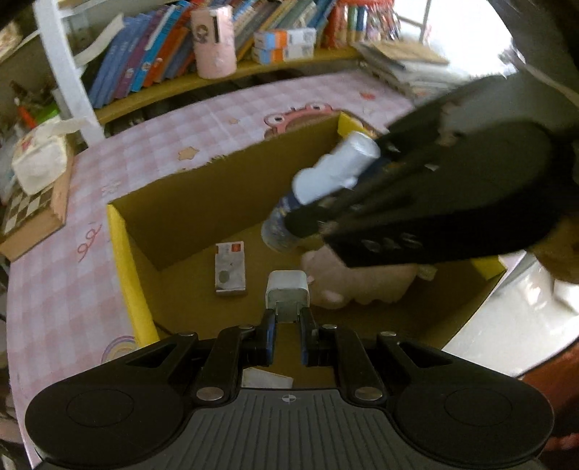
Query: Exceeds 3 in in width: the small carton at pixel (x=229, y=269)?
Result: no
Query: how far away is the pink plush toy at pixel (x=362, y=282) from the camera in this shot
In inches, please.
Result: Estimated at 8.5 in.
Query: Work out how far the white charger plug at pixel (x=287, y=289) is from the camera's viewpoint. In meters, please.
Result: Maybe 0.138 m.
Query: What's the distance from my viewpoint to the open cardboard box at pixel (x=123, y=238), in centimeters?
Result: The depth is 17.9 cm.
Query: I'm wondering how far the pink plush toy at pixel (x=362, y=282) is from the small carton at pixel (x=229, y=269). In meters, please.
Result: Around 0.131 m.
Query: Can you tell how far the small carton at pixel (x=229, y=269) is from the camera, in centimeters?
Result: I'd estimate 26.7 cm.
